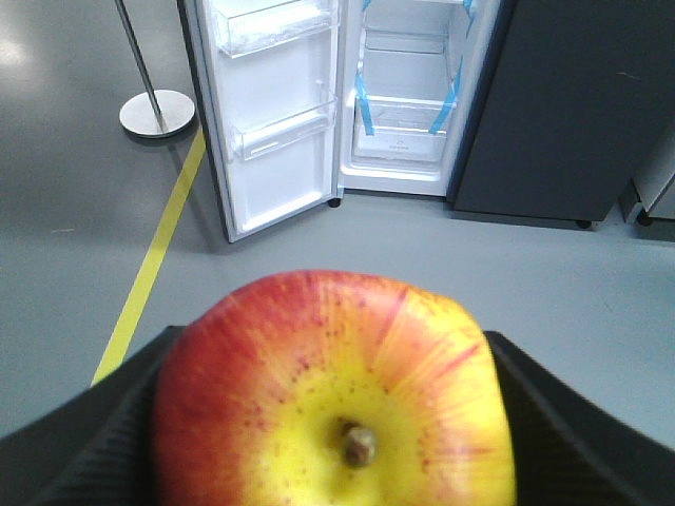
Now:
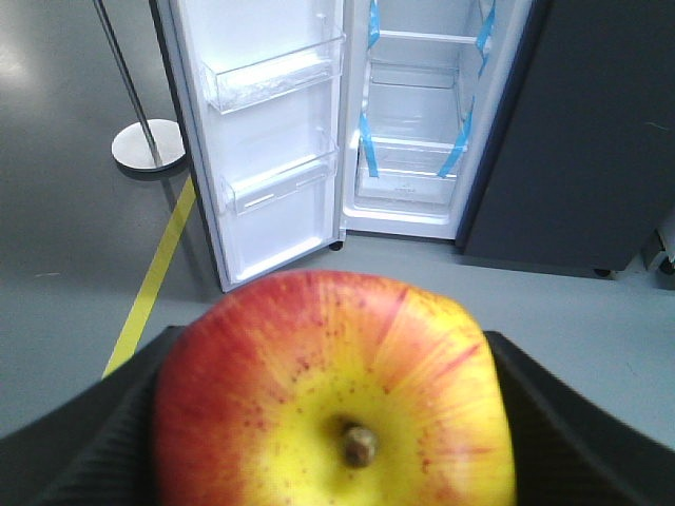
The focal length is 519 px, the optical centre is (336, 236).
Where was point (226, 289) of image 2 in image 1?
[233, 239]
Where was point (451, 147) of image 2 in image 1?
[442, 103]
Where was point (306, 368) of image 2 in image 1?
moved
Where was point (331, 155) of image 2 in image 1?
[330, 105]
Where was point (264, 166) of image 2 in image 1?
[268, 116]
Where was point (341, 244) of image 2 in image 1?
[339, 200]
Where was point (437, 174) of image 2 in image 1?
[428, 131]
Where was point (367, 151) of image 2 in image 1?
[363, 109]
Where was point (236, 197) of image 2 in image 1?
[244, 144]
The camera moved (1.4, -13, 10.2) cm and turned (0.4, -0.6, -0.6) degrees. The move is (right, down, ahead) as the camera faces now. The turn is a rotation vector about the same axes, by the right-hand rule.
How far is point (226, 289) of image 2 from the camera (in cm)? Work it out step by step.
Match in image 1: (233, 239)
Lens distortion: small
Corrected for the turn = (233, 239) rotated by (-0.4, 0.6, 0.6) degrees = (239, 242)
Parallax in y = 242 - 289 = -47 px
Pixels from centre = 242 - 236 = 6 px
Depth = (focal length * move down - pixels from centre * move ahead) / parallax = (519 * (-13) - 6 * 10.2) / (-47) = (-6747 - 61.2) / (-47) = -6808.2 / (-47) = 144.9 cm
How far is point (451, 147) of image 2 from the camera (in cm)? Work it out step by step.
Match in image 1: (442, 103)
Lens distortion: small
Corrected for the turn = (442, 103) rotated by (-0.4, 0.6, 0.6) degrees = (449, 108)
Parallax in y = 108 - 147 = -39 px
Pixels from centre = 108 - 236 = -128 px
Depth = (focal length * move down - pixels from centre * move ahead) / parallax = (519 * (-13) - (-128) * 10.2) / (-39) = (-6747 - (-1305.6)) / (-39) = -5441.4 / (-39) = 139.5 cm
